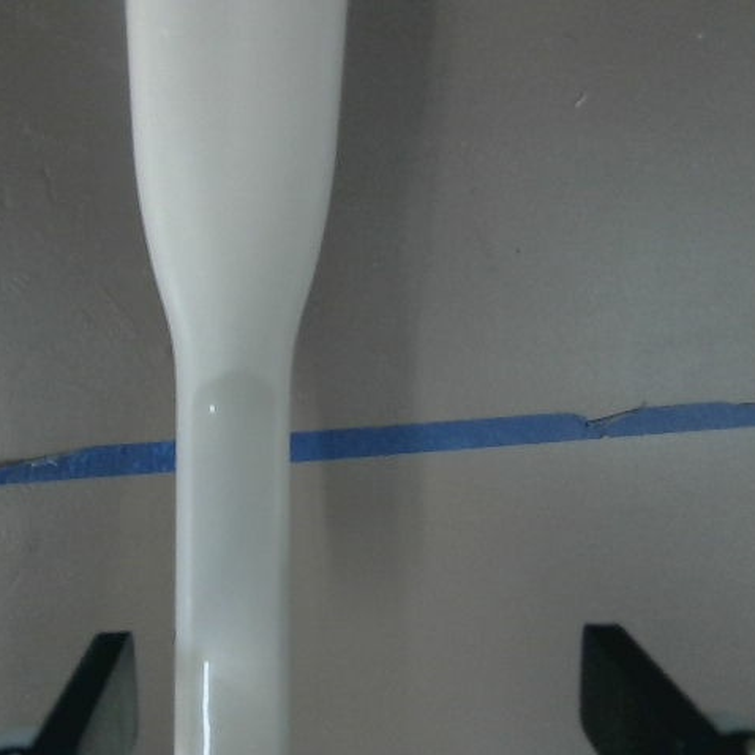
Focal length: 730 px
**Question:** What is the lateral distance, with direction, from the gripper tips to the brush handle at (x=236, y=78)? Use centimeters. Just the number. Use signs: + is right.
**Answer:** -2.3

